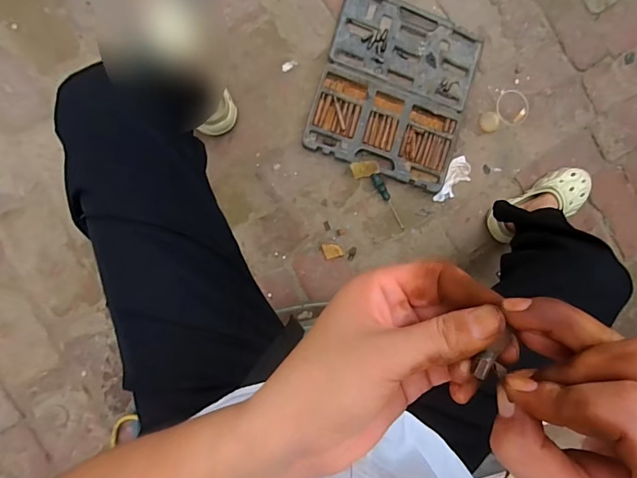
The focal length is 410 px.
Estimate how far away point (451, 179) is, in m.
0.981
